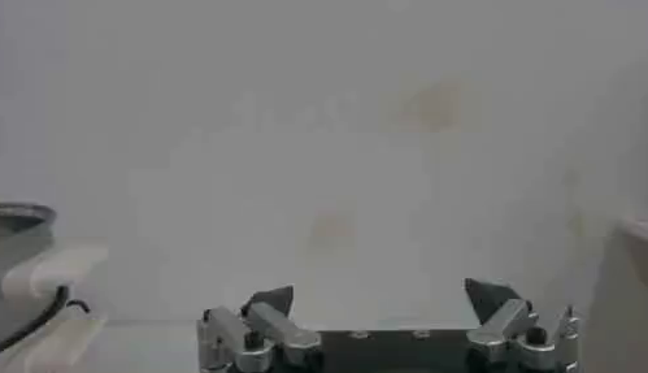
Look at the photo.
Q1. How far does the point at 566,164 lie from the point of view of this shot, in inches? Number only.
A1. 23.9

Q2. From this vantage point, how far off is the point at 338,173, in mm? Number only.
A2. 619

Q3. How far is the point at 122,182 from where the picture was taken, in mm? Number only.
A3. 638

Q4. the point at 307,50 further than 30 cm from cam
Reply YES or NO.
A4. YES

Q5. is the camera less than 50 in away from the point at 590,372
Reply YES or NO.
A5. YES

